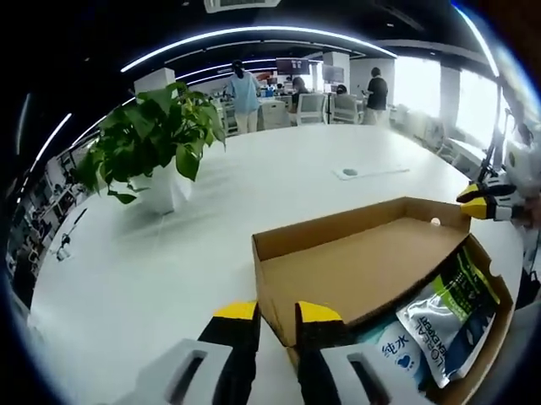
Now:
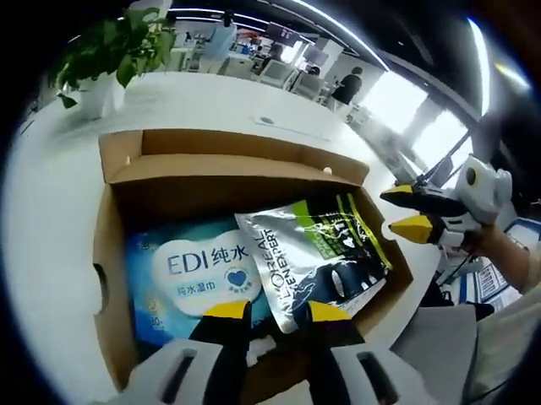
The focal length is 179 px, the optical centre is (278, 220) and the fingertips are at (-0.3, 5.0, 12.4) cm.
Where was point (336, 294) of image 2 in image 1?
[468, 344]
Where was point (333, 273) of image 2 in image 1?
[467, 331]
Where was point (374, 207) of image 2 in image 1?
[482, 249]
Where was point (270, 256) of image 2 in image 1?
[427, 338]
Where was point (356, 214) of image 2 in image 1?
[471, 264]
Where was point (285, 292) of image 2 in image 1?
[440, 360]
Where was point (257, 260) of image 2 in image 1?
[420, 345]
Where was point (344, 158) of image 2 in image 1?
[447, 205]
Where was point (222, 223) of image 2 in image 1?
[383, 321]
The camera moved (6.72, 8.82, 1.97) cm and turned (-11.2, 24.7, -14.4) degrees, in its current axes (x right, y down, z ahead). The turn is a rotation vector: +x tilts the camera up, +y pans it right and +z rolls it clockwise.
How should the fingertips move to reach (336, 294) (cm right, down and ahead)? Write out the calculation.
In image 1: (468, 344)
Lens distortion: too large to triangulate
Depth by eye: about 14.2 cm
Right of the camera: about 5.1 cm
Down from the camera: about 6.5 cm
Offset = (right, down, depth) - fingertips = (5.1, 6.5, 14.2) - (-0.3, 5.0, 12.4) = (5.4, 1.5, 1.8) cm
Is that point where the fingertips would close? no
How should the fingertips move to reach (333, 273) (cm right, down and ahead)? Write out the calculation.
In image 1: (467, 331)
Lens distortion: too large to triangulate
Depth by eye: about 15.2 cm
Right of the camera: about 5.0 cm
Down from the camera: about 4.9 cm
Offset = (right, down, depth) - fingertips = (5.0, 4.9, 15.2) - (-0.3, 5.0, 12.4) = (5.3, -0.1, 2.8) cm
Is that point where the fingertips would close? no
